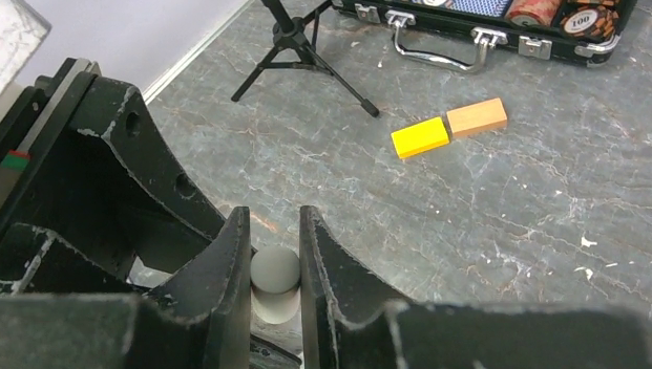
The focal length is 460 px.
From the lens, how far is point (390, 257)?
1.410 feet

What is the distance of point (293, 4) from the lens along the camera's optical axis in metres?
0.597

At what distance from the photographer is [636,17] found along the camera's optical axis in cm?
44.5

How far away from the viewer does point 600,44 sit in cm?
40.5

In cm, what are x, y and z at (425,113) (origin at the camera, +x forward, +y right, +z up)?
(47.4, 10.1, 7.3)

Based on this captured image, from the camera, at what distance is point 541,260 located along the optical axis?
0.392m

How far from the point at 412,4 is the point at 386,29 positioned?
53mm

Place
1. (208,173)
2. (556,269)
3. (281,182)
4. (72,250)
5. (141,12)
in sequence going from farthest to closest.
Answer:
(141,12) > (208,173) > (281,182) > (556,269) > (72,250)

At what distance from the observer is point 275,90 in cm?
54.9

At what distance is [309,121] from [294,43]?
88 mm

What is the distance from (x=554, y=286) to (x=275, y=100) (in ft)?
1.130

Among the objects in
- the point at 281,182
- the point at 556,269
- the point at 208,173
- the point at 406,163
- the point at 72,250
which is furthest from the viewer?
the point at 208,173

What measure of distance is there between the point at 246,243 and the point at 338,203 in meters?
0.358

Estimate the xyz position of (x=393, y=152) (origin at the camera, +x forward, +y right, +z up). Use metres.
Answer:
(0.469, 0.067, 0.033)

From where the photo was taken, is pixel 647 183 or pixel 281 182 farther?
pixel 281 182

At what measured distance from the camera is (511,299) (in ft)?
1.270

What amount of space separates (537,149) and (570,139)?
0.028 meters

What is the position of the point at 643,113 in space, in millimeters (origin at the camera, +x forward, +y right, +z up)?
(411, 270, 61)

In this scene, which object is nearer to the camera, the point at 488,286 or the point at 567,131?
the point at 488,286

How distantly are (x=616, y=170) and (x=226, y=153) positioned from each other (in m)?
0.387

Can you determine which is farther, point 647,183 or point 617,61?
point 617,61

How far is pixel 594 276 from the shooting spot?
37.6cm

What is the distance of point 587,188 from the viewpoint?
40.2cm
